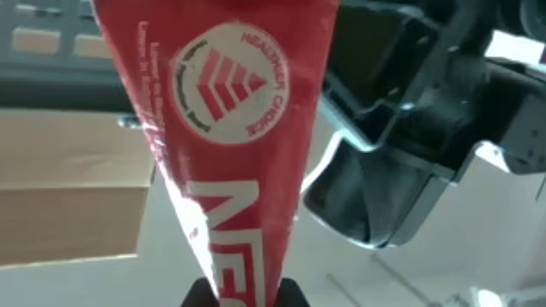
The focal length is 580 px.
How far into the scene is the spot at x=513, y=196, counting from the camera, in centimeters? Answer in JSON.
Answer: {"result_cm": 374.2}
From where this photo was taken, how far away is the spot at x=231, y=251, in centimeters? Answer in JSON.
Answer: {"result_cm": 7.7}
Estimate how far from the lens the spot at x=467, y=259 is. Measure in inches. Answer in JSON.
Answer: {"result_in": 145.6}
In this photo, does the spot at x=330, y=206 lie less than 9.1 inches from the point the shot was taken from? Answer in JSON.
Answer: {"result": false}
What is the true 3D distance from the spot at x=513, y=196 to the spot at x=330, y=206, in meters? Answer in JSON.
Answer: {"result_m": 3.726}
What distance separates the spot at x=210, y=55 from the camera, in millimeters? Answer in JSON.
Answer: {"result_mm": 70}
